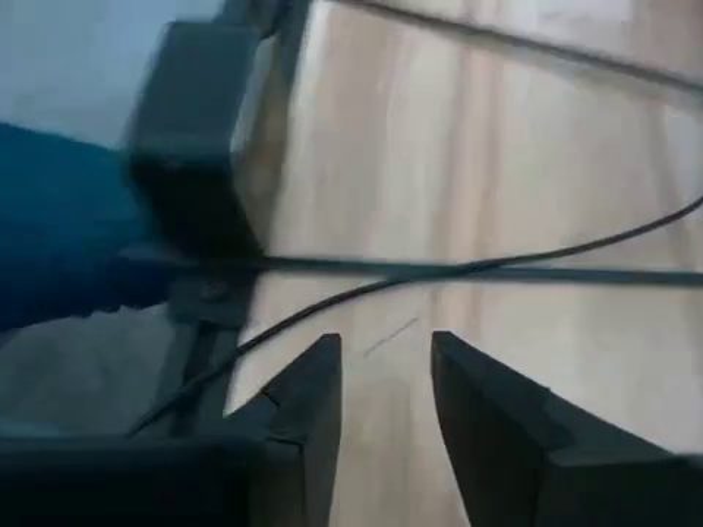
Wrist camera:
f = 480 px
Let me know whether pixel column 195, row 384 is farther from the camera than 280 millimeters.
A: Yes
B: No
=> B
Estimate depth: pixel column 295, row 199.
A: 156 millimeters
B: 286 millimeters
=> A
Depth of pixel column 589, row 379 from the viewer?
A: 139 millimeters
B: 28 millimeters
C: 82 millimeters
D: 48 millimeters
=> A
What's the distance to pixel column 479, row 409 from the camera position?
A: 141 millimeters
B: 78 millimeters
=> B
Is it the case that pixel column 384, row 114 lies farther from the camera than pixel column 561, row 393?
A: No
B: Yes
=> B
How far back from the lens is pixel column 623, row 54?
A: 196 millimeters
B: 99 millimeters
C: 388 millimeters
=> A
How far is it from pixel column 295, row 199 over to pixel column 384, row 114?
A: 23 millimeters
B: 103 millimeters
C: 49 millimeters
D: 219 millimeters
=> C
